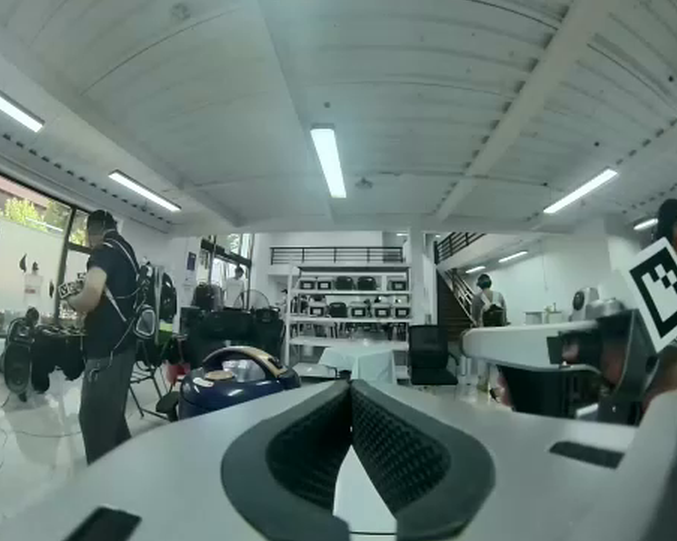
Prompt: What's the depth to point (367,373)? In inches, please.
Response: 93.5 in

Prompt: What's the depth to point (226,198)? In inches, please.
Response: 133.6 in

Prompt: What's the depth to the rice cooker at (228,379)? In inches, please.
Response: 15.2 in

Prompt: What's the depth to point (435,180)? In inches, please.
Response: 110.5 in

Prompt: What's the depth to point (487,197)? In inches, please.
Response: 118.3 in

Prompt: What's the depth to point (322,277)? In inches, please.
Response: 142.0 in

